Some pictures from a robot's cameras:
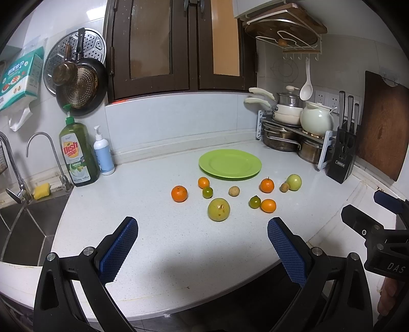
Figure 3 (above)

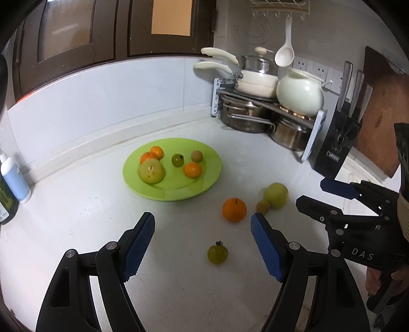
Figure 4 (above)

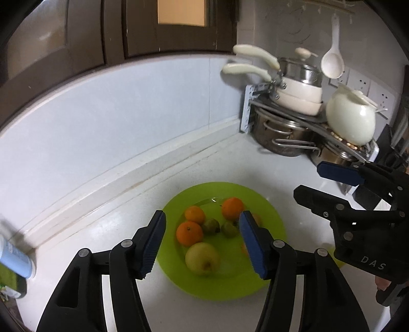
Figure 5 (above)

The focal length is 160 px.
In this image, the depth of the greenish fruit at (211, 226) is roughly 24 cm.
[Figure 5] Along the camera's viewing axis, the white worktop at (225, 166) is 38 cm out.
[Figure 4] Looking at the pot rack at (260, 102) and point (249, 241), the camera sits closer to point (249, 241).
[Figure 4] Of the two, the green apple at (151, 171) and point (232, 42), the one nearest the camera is the green apple at (151, 171).
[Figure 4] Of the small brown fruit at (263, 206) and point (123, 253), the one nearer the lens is point (123, 253).
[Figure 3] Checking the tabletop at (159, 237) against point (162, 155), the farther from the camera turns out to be point (162, 155).
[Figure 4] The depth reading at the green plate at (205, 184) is 30 cm.
